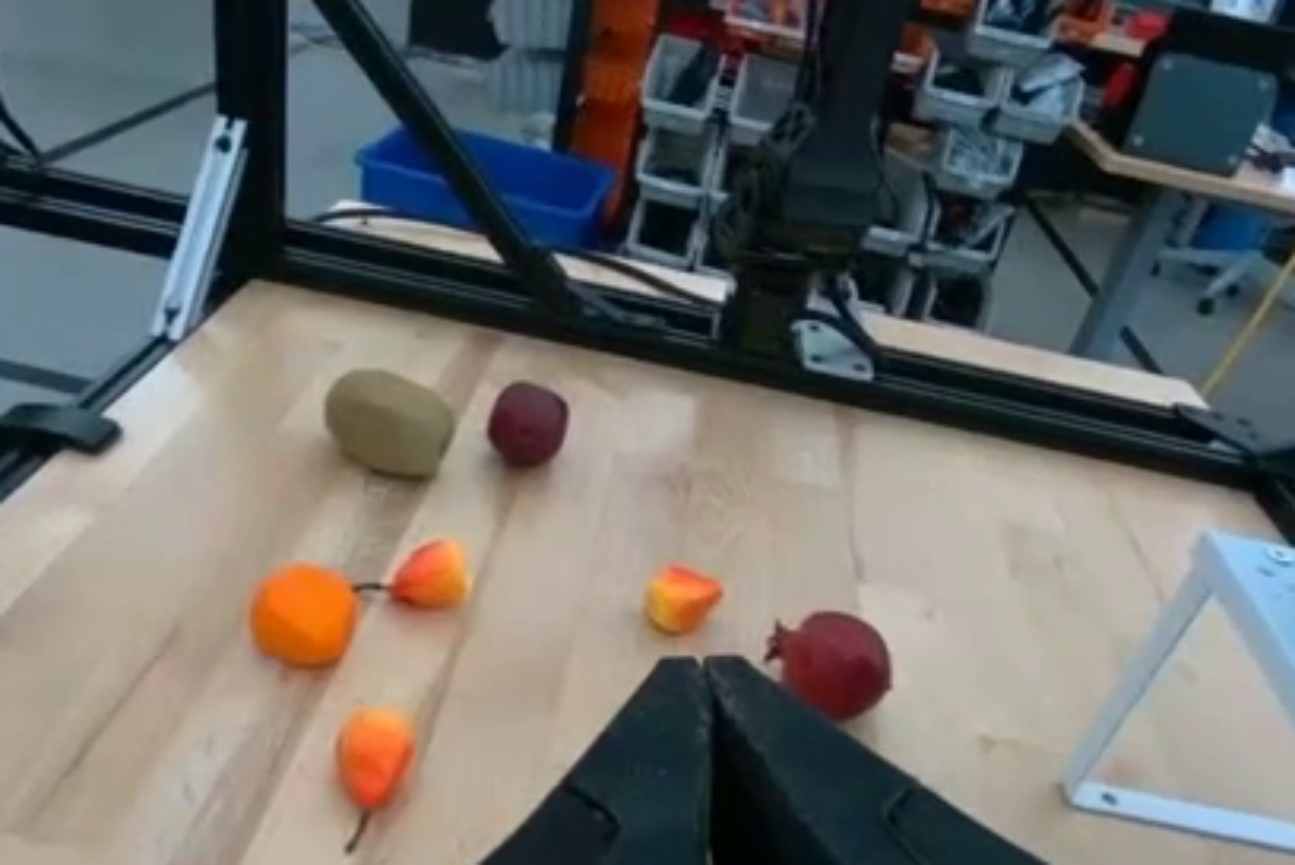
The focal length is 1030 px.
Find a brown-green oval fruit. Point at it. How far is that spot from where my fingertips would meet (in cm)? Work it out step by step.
Where the fingertips would meet: at (699, 699), depth ≈ 10.9 cm
Brown-green oval fruit: at (391, 422), depth ≈ 53.7 cm
Forward = object depth - fingertip depth = 53.7 - 10.9 = 42.8 cm
Right of the fingertips ≈ -12.0 cm
Down from the fingertips ≈ -7.1 cm
Straight-line distance = sqrt(forward^2 + right^2 + down^2) = sqrt(42.8^2 + (-12.0)^2 + (-7.1)^2) = 45.0 cm
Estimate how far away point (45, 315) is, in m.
2.30
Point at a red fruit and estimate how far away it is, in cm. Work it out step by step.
Location: (827, 647)
Edge pixels: (791, 628), (882, 696)
Size in the image = sqrt((882 - 791)^2 + (696 - 628)^2) = 114 px
Physical size ≈ 4.8 cm
Depth = focal length * physical size / size in the image = 1030 * 4.8 / 114 = 43.4 cm
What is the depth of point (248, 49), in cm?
64.0
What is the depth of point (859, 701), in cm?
44.4
